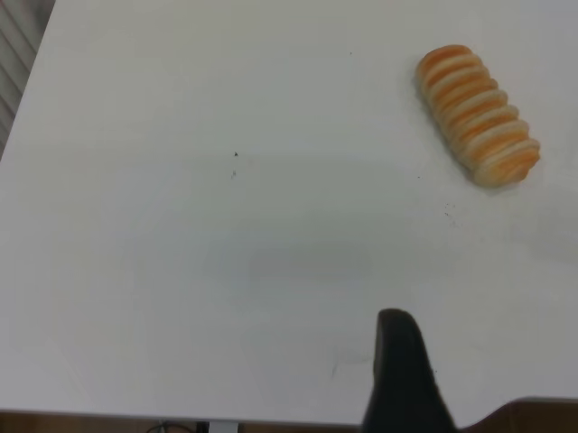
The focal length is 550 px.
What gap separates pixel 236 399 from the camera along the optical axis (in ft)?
1.229

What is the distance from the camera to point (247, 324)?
402mm

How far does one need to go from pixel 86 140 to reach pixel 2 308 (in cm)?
16.1

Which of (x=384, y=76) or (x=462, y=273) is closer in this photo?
(x=462, y=273)

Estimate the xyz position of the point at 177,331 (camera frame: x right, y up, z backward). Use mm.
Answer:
(-85, -79, -401)

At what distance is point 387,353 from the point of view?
0.106m

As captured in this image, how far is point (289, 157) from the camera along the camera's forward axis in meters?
0.477

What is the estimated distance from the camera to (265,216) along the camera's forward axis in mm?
448

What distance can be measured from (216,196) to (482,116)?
0.732 feet

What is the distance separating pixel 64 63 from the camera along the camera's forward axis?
0.542 meters

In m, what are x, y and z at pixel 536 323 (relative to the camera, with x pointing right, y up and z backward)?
(0.170, -0.071, -0.394)

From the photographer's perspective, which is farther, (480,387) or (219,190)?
(219,190)

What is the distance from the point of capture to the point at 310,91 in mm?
513

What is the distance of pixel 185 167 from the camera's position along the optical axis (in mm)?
476

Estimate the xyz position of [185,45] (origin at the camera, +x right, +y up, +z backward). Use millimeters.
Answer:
(-108, 175, -547)

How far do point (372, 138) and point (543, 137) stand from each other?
144 mm

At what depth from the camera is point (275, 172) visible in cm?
47.0

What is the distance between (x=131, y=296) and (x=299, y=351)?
5.25 inches

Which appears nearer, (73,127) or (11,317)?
(11,317)

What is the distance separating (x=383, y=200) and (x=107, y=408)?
25.6 centimetres

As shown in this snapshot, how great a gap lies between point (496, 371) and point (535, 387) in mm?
26
